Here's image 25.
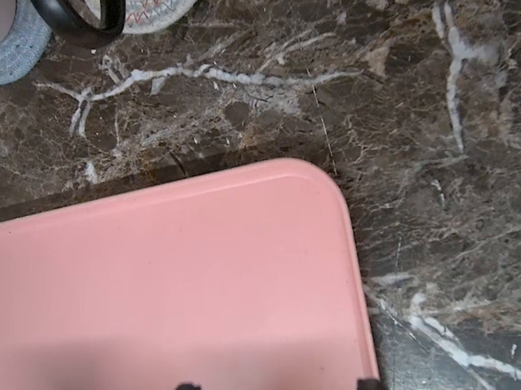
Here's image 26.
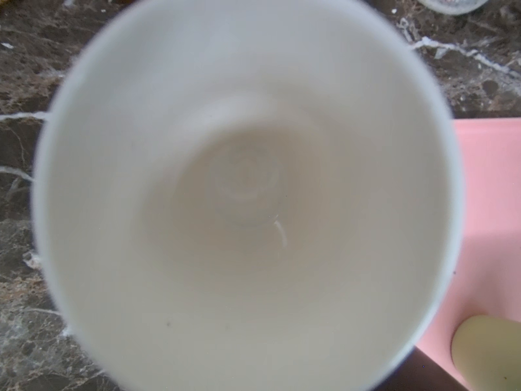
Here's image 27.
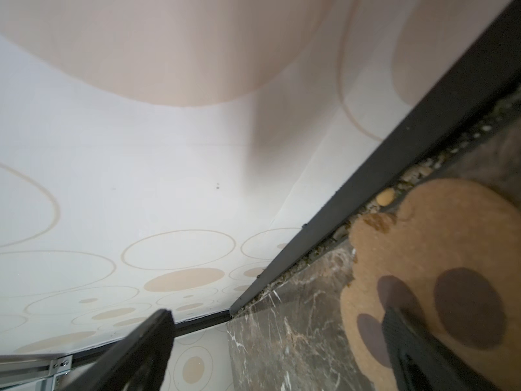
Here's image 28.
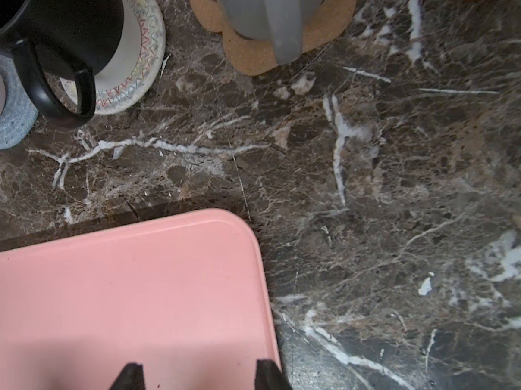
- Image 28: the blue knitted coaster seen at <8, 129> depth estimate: 239 millimetres.
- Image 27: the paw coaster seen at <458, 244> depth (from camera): 68 millimetres.
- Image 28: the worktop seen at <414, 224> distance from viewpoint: 208 millimetres.
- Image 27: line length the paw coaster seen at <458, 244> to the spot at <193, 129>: 110 millimetres.
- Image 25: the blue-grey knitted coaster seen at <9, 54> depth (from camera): 290 millimetres.
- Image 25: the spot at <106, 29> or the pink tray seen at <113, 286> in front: The spot at <106, 29>.
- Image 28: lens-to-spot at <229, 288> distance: 216 millimetres.
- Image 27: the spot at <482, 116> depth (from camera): 77 millimetres.
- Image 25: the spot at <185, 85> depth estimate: 248 millimetres.
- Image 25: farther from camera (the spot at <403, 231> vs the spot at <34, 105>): The spot at <34, 105>.
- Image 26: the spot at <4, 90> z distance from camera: 158 millimetres.
